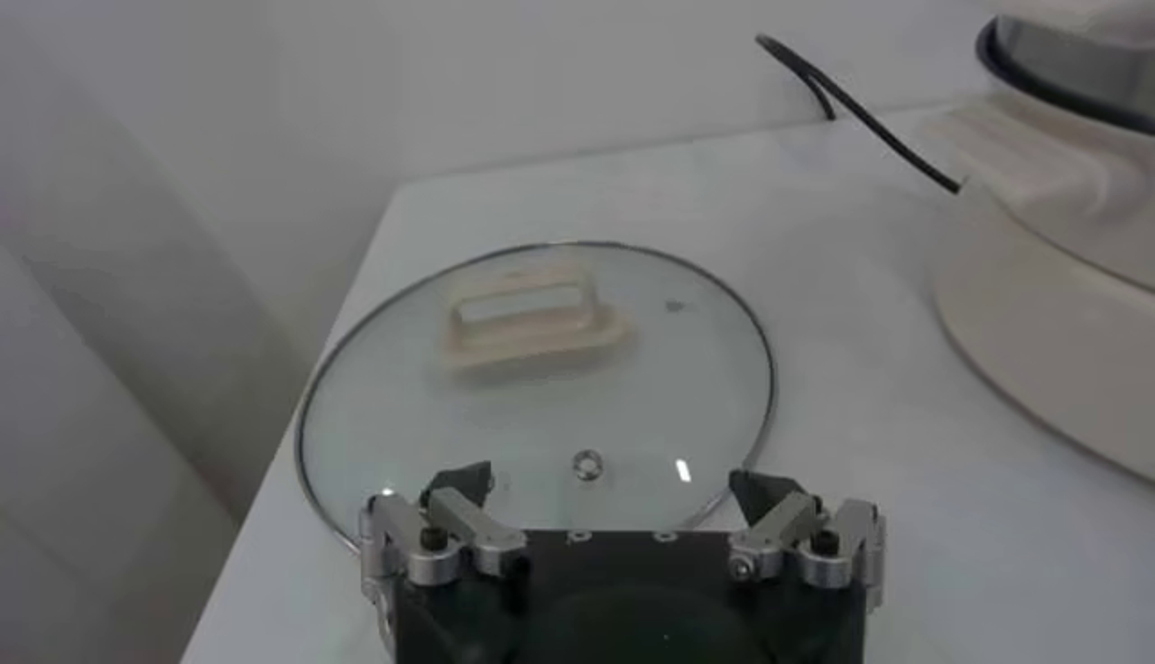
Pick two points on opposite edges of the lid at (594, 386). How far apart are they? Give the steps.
Physical size ~ 28.0 cm
Edge pixels: (305, 399), (773, 379)
Size in the image = sqrt((773 - 305)**2 + (399 - 379)**2) = 468 px
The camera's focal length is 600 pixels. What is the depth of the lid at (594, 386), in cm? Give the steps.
Distance from the camera = focal length * physical size / size in the image = 600 * 28.0 / 468 = 35.9 cm
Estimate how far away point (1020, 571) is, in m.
0.239
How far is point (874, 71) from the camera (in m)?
0.584
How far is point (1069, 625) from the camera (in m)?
0.222
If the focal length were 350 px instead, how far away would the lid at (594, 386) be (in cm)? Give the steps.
Distance from the camera = focal length * physical size / size in the image = 350 * 28.0 / 468 = 20.9 cm
